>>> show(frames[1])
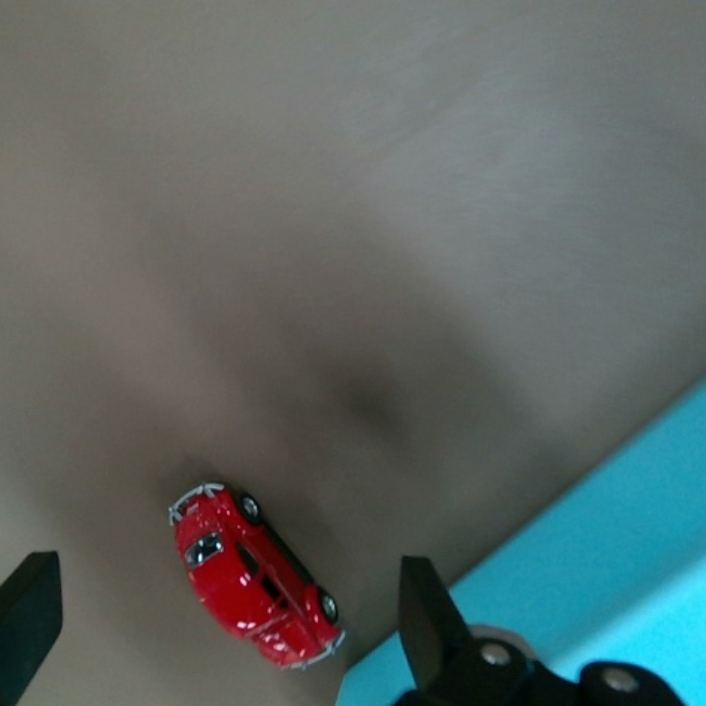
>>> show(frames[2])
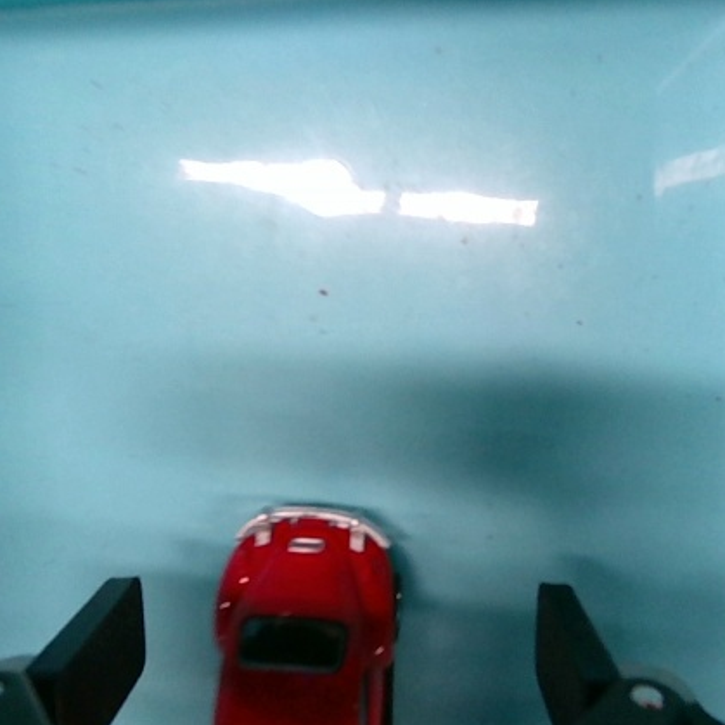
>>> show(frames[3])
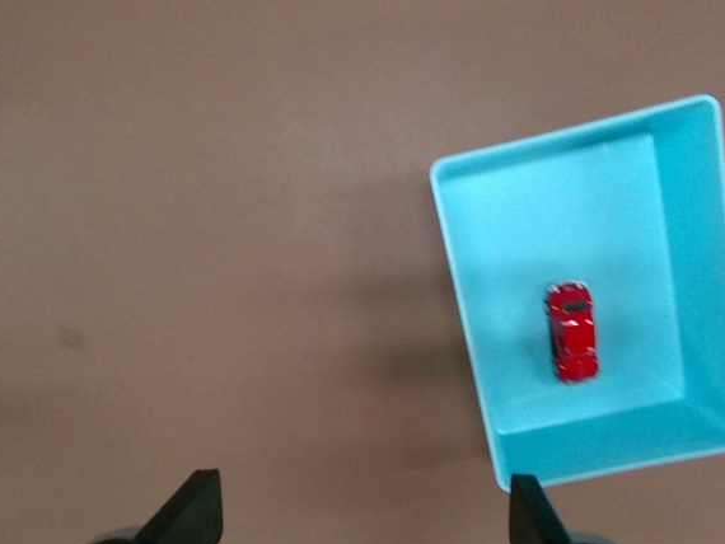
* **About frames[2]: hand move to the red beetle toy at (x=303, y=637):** left 0.009 m; down 0.003 m; back 0.012 m
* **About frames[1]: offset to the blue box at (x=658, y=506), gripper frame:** right 0.153 m; up 0.000 m; forward 0.046 m
